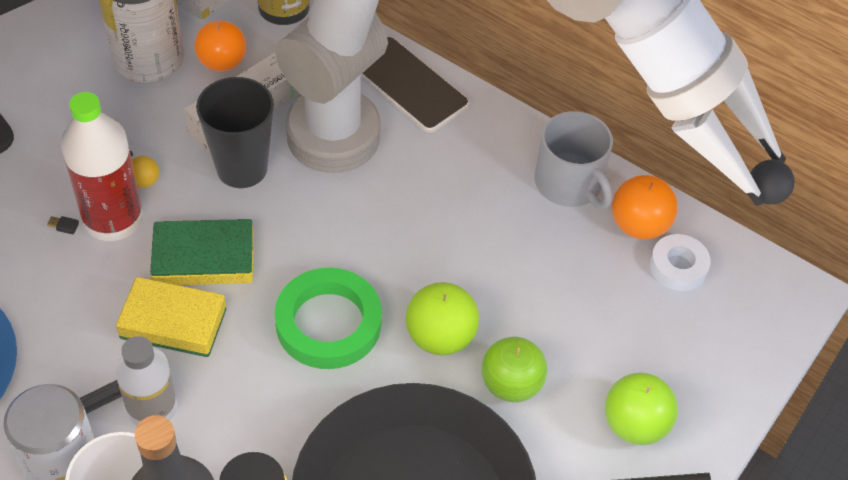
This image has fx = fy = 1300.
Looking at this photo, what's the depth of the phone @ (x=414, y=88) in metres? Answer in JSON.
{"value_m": 1.61}
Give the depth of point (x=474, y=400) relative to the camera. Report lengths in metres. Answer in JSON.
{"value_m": 1.32}
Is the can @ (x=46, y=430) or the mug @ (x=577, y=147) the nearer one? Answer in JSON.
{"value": "can"}
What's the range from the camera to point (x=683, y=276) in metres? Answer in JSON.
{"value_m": 1.45}
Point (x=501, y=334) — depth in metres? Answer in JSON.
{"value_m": 1.42}
